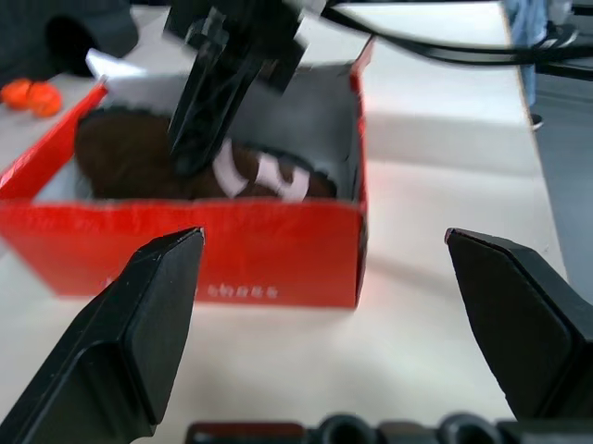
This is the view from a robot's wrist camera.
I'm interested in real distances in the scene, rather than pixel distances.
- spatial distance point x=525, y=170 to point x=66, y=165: 33 centimetres.
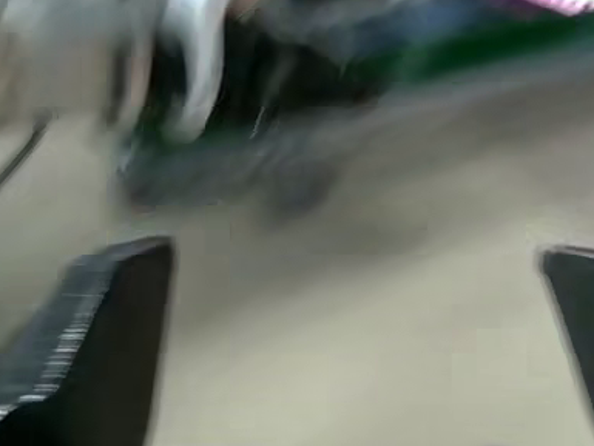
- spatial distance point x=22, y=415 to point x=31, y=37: 30 centimetres.
